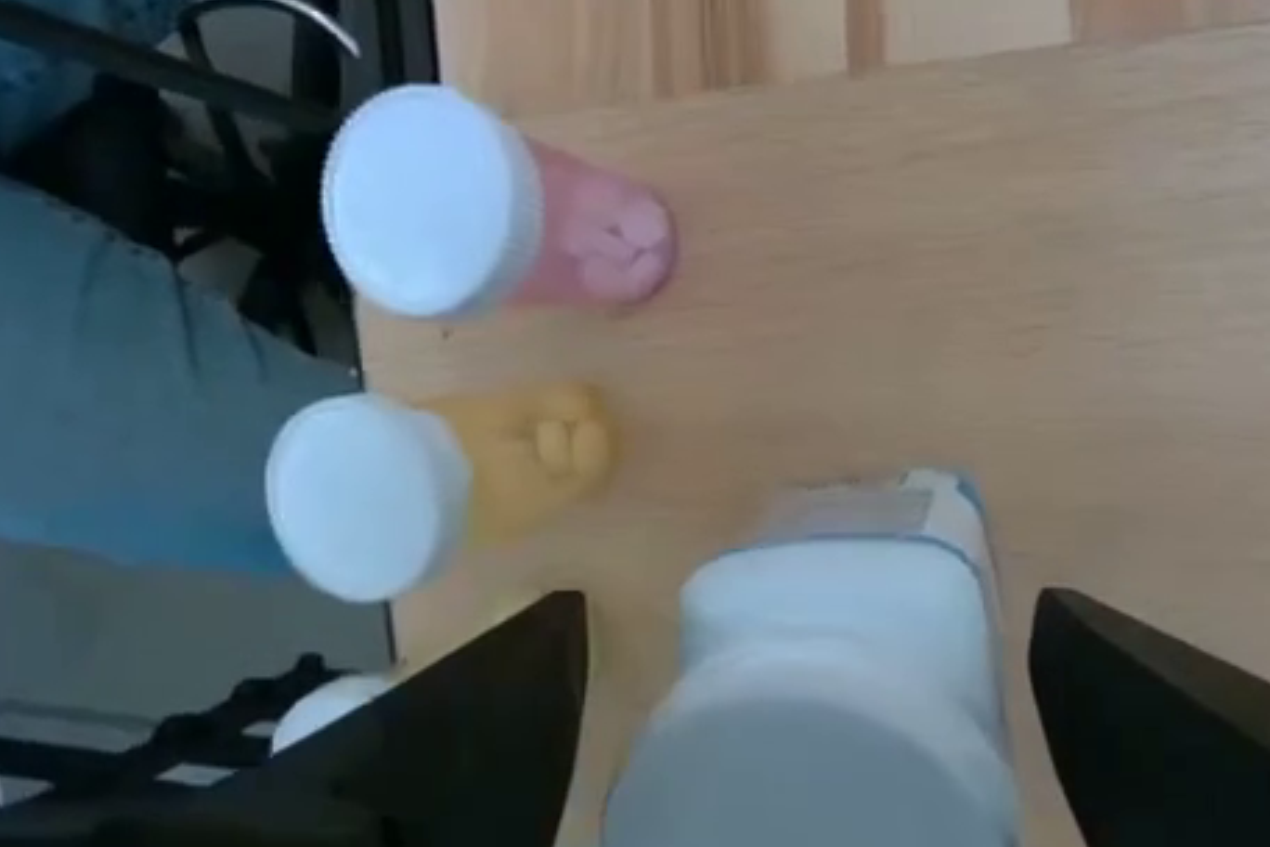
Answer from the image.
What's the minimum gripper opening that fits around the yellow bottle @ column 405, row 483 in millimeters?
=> 21 millimeters.
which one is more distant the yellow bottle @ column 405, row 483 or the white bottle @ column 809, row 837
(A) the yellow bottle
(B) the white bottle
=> A
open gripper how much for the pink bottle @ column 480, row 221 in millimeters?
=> 20 millimeters.
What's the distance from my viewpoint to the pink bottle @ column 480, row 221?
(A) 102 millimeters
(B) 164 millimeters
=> A
